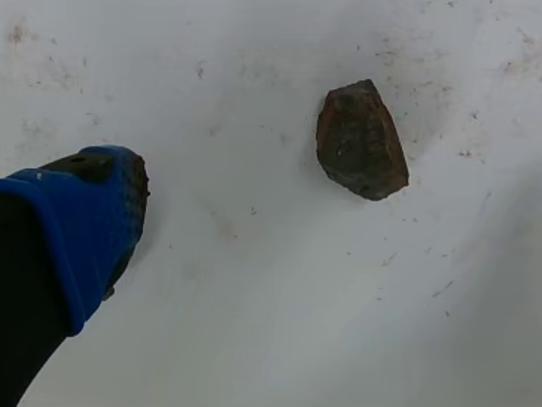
camera proximity point (392,200) vs the dark rock	dark rock
